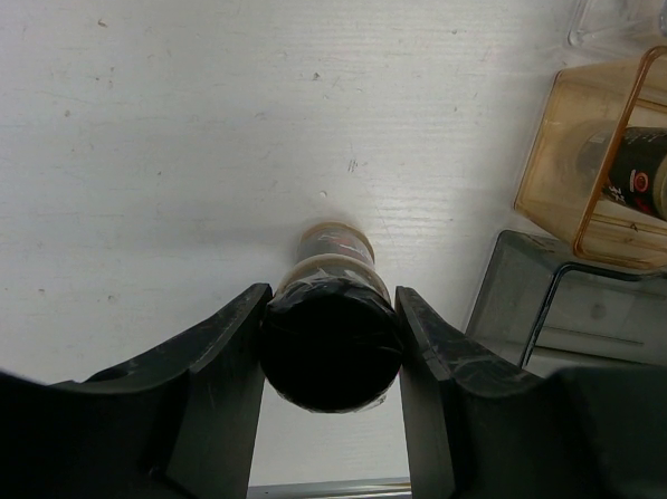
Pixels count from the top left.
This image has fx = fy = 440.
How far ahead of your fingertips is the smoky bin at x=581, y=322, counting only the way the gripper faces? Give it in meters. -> About 0.049 meters.
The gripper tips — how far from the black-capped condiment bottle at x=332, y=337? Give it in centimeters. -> About 2.0 centimeters.
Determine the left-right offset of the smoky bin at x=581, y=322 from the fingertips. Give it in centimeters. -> 14.3 centimeters right.
